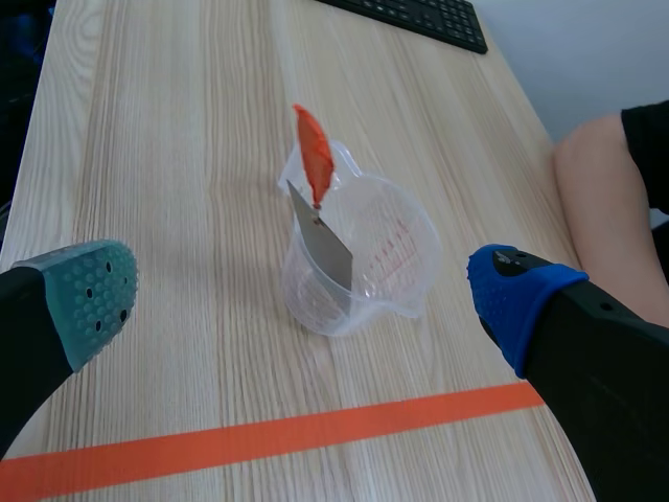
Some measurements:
The spot at <499, 263> appears at a camera distance of 4.0 inches.
The distance from the camera to the spot at <361, 331> comes out to 12.0 inches.
The camera is separated from the spot at <524, 242> by 17.0 inches.
Looking through the camera, the spot at <560, 388> is about 3.2 inches away.
The nearer to the camera, of the spot at <65, 82> and the spot at <564, 417>, is the spot at <564, 417>.
Seen from the camera, the spot at <279, 277> lies at a depth of 11.9 inches.
